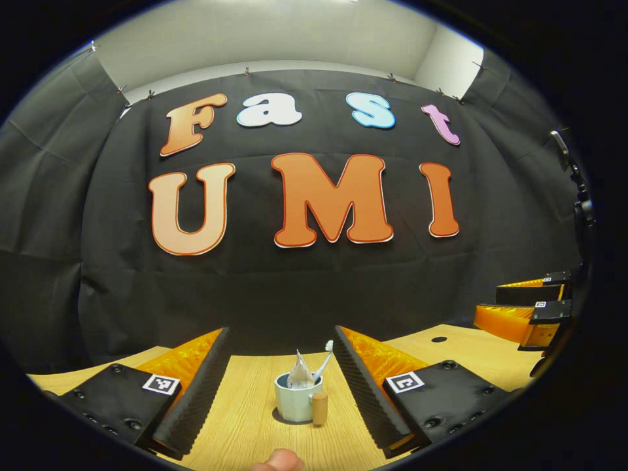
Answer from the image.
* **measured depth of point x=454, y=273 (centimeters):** 65
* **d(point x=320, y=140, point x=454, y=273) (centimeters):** 73
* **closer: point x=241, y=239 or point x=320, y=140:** point x=241, y=239
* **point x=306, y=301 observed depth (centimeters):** 57
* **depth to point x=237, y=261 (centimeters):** 56
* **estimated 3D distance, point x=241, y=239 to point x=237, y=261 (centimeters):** 7
